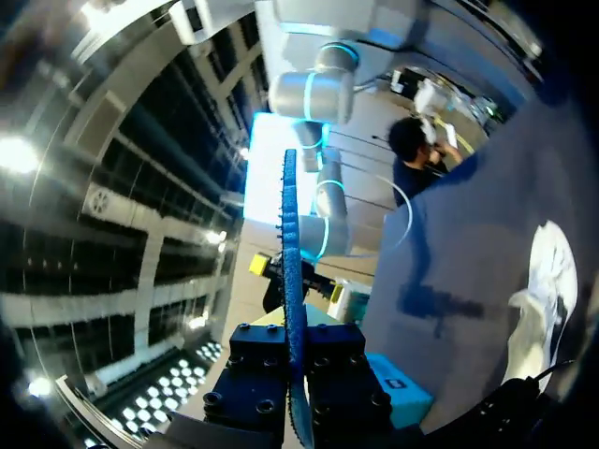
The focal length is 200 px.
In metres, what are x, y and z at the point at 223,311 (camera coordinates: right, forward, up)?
(-2.523, 5.978, -2.802)

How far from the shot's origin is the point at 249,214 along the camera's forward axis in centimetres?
195.3

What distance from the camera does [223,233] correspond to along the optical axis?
20.484 ft

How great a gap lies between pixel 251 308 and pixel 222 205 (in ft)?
14.033

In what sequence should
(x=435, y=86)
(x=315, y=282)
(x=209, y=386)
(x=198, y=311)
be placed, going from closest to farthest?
(x=315, y=282) < (x=435, y=86) < (x=209, y=386) < (x=198, y=311)

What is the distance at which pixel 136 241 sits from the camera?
10.355 ft

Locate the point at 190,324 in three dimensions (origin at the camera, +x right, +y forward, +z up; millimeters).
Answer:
(-3545, 5320, -3136)

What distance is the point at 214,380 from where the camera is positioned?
1.795 meters

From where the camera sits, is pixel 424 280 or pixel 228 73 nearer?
pixel 424 280

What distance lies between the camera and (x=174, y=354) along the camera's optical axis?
4393 millimetres

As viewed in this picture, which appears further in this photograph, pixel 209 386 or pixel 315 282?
pixel 209 386

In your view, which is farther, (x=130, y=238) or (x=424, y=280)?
(x=130, y=238)

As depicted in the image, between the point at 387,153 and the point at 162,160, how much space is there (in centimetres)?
422.8

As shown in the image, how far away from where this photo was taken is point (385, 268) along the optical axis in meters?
0.870

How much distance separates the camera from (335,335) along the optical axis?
6.9cm

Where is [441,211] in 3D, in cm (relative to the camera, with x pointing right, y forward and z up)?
(46.1, 51.3, 5.6)

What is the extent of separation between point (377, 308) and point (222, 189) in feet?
18.792

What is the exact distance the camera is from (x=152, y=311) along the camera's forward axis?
3.659m

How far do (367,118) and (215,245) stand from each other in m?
5.565

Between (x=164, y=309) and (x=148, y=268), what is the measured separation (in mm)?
1340

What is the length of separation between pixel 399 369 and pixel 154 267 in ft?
16.286

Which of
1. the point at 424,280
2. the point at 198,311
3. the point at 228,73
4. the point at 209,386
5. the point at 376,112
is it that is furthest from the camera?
the point at 198,311

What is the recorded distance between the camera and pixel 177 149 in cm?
362.7
